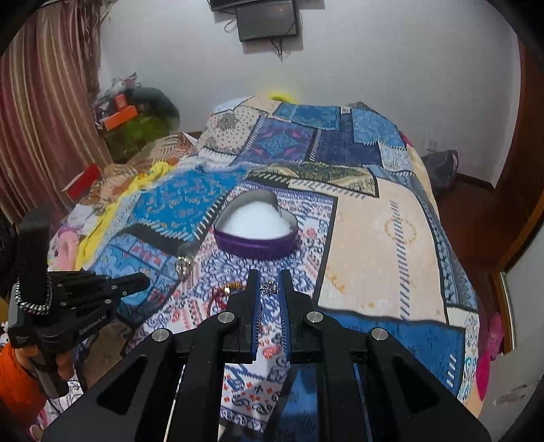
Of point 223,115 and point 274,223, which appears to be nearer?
point 274,223

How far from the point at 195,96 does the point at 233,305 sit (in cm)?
181.3

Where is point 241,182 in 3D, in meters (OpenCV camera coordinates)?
(-0.042, -0.075, 0.364)

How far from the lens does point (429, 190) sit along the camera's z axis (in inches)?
18.49

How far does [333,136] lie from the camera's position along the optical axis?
2.086 feet

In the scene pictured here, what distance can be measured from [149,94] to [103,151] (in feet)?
2.158

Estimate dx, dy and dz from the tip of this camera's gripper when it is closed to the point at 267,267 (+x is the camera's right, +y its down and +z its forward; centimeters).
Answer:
(0.1, 1.2, 11.1)

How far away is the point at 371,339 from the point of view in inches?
2.39

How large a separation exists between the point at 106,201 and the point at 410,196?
3.452 ft

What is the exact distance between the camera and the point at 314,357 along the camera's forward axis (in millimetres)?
63

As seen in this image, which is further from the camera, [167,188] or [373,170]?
[373,170]

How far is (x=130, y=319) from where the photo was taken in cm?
19.3

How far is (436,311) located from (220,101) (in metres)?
1.741

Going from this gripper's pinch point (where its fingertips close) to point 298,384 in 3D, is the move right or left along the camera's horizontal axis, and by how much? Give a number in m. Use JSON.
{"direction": "right", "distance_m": 0.024}

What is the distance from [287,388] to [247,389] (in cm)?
3.2

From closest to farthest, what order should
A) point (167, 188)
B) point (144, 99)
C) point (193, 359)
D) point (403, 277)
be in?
point (193, 359), point (403, 277), point (167, 188), point (144, 99)

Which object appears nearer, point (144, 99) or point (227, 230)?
point (227, 230)

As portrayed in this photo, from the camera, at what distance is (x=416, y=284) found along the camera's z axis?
0.643 feet

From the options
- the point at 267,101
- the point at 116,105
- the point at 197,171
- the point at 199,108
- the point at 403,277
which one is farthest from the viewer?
the point at 199,108

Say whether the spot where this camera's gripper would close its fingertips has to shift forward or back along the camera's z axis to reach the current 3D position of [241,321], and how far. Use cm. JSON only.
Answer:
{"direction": "back", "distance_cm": 5.3}

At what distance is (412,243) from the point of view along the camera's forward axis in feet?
0.797

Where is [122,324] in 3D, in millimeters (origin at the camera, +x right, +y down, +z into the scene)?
(-169, 118, 184)

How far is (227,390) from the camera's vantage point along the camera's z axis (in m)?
0.128

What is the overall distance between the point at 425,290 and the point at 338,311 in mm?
119

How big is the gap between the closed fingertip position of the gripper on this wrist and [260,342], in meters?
0.078

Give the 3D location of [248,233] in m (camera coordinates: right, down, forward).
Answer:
(-0.021, 0.010, 0.250)

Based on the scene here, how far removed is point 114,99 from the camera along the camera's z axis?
3.448 feet
